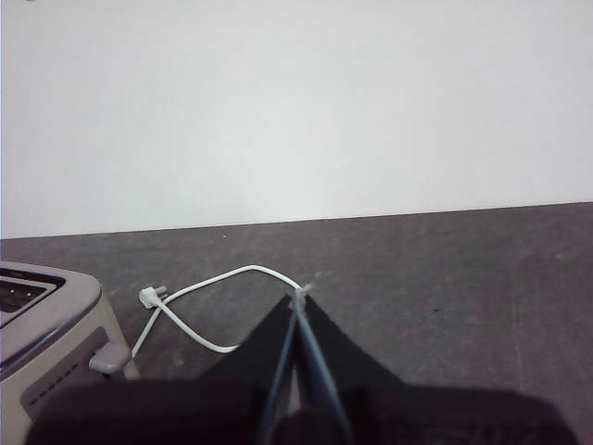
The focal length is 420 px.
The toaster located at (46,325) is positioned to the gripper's left.
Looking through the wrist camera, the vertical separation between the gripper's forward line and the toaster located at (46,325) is 0.127 meters down.
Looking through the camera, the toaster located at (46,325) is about 0.335 meters away.
